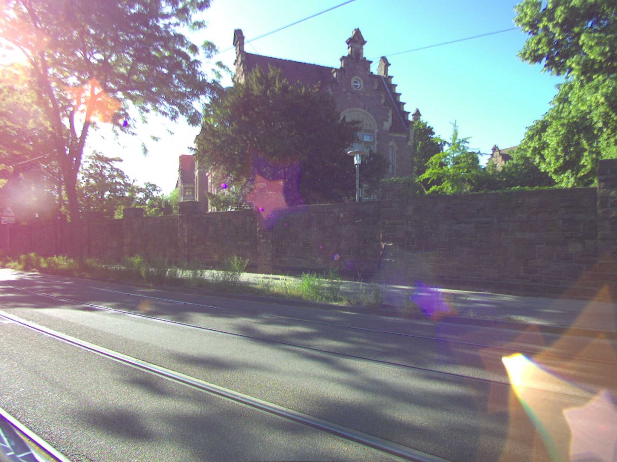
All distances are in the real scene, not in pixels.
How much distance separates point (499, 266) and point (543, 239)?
105 cm

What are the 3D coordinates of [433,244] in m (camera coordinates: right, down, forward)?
(3.18, 0.33, 9.93)

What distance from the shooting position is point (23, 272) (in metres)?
17.8

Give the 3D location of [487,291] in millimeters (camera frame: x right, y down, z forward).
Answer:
(4151, 1367, 9054)

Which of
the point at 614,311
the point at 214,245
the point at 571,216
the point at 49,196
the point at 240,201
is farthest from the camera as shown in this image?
the point at 49,196

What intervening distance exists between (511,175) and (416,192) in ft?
226

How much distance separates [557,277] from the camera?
8338 mm

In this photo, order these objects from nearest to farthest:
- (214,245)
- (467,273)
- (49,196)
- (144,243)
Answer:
(467,273) < (214,245) < (144,243) < (49,196)

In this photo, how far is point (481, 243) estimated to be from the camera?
364 inches

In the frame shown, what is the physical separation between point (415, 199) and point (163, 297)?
7.05 m

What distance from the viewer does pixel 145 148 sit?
19.8m

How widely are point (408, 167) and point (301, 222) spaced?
28.1 meters

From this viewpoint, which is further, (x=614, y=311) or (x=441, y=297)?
(x=441, y=297)

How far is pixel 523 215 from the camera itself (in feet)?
28.6

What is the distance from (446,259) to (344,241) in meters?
3.02

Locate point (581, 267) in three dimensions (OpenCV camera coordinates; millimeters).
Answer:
(5630, 727, 8084)

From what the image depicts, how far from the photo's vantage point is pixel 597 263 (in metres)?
7.95

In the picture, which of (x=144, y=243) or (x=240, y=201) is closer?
(x=144, y=243)

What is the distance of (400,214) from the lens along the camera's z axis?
10.4m

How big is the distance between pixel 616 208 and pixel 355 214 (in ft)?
19.3

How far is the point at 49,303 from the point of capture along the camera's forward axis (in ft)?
29.2

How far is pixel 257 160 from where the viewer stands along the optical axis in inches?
717

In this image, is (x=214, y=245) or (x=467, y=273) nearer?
(x=467, y=273)
